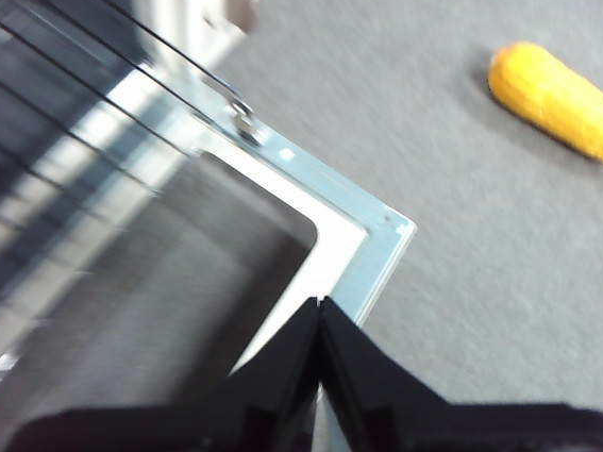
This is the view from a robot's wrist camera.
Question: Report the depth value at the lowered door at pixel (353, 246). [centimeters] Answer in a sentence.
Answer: The estimated depth of the lowered door at pixel (353, 246) from the camera is 26.6 cm.

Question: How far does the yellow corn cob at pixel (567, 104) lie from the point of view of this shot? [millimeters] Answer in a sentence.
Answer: Along the camera's viewing axis, the yellow corn cob at pixel (567, 104) is 351 mm out.

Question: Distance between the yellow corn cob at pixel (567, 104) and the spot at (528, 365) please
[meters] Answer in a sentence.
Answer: The yellow corn cob at pixel (567, 104) and the spot at (528, 365) are 0.191 m apart.

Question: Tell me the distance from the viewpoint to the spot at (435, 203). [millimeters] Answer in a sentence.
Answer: The distance from the camera to the spot at (435, 203) is 340 mm.

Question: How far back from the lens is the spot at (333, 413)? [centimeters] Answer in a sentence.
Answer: The spot at (333, 413) appears at a camera distance of 10.2 cm.

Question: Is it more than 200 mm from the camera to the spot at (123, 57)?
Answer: yes

